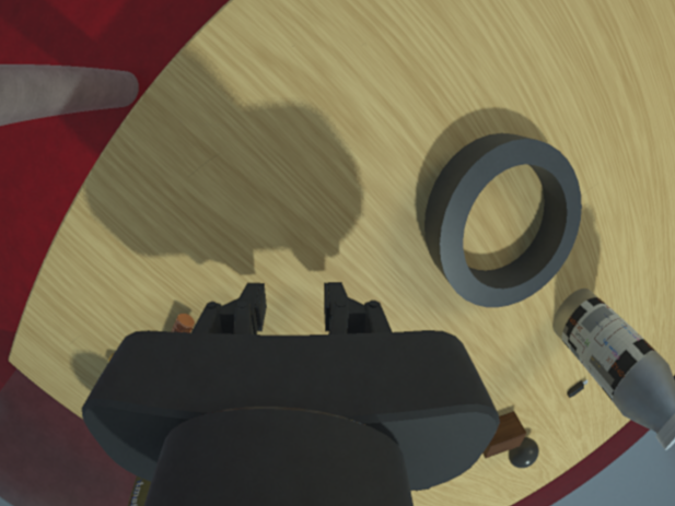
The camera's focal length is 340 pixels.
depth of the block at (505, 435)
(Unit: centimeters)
about 27.0 cm
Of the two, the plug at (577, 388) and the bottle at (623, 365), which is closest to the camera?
the bottle
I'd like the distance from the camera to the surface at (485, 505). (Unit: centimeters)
about 44.0 cm
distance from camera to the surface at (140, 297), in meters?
about 0.189 m
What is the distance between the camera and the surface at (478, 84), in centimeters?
about 15.7 cm
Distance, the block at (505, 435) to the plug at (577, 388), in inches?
about 4.3 in
